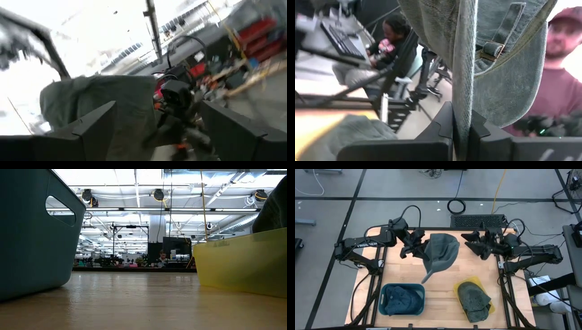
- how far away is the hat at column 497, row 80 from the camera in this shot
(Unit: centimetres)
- Roughly 16.0 cm from the viewpoint.
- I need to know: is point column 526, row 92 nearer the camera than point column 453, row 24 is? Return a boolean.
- false
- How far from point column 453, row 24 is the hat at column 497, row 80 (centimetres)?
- Somewhere around 9.6 cm.
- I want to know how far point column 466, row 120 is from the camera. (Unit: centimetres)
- It's 7.4 cm away.
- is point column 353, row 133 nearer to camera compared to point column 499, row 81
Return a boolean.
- false
